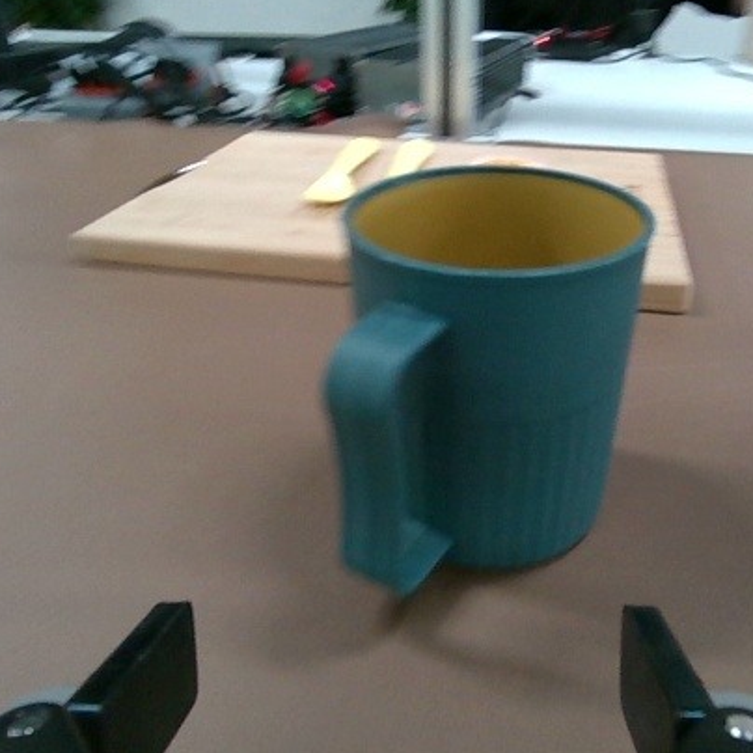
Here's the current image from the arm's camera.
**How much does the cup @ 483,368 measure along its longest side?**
I make the cup @ 483,368 about 119 mm.

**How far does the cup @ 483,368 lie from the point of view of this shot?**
Its depth is about 171 mm.

